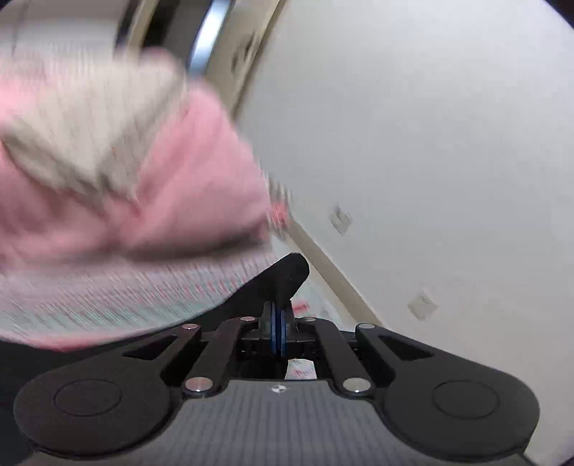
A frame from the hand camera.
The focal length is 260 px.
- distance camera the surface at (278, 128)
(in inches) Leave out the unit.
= 52.5
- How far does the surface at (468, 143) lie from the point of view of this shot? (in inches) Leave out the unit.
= 24.2
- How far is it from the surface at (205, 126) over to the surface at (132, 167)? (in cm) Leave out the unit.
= 12.5
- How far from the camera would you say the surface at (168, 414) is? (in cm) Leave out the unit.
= 4.4
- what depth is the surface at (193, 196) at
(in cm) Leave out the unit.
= 32.2
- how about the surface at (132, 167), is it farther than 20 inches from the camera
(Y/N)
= N
